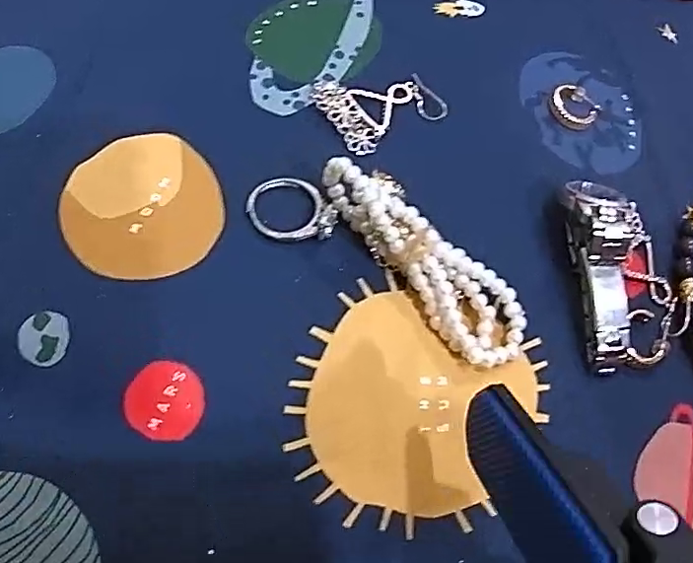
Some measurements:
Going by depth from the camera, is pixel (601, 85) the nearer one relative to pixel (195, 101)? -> no
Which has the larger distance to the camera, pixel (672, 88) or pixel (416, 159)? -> pixel (672, 88)
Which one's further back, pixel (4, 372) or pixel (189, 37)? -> pixel (189, 37)
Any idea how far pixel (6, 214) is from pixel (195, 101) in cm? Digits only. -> 6.8
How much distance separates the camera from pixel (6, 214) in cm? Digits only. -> 15.2
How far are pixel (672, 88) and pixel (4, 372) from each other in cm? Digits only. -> 25.6
